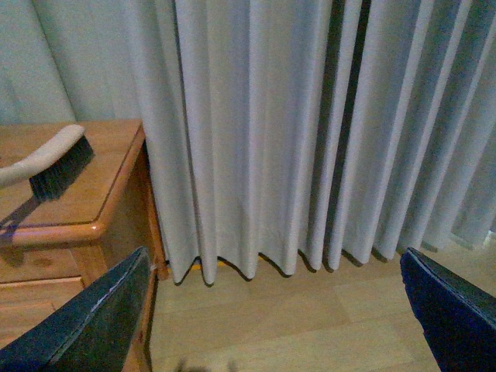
Q: If the gripper needs to reach the smooth pale handle at pixel [42, 159], does it go left or right from the camera's viewpoint?
A: left B: right
A: A: left
Q: Tapping the wooden nightstand at pixel [60, 243] on its left edge sends it which way, away from the centre or toward the centre of the image?
A: away from the centre B: toward the centre
A: B: toward the centre
